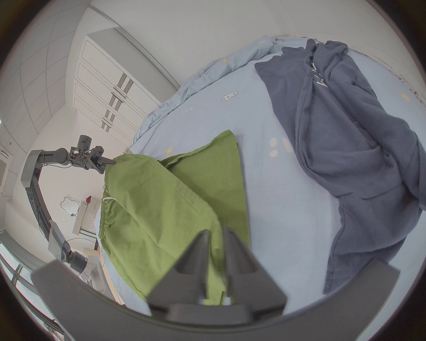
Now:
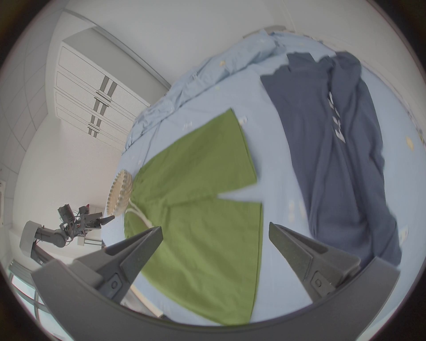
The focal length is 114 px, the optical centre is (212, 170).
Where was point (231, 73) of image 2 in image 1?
[233, 69]
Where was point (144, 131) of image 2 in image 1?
[152, 124]
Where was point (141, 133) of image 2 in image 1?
[149, 126]
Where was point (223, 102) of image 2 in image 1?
[220, 88]
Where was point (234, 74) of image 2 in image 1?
[236, 70]
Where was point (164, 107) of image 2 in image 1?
[172, 101]
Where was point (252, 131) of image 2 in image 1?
[240, 98]
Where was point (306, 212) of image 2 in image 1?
[292, 144]
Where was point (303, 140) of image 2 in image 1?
[284, 92]
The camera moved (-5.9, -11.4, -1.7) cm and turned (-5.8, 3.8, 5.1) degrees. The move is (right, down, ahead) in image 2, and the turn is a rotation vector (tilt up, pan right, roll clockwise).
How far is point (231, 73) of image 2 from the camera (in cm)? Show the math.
Same point in image 1: (233, 69)
Lens distortion: too large to triangulate
Estimated depth: about 42.8 cm
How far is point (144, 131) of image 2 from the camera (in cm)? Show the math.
Same point in image 1: (152, 124)
Lens distortion: too large to triangulate
Estimated depth: about 79.4 cm
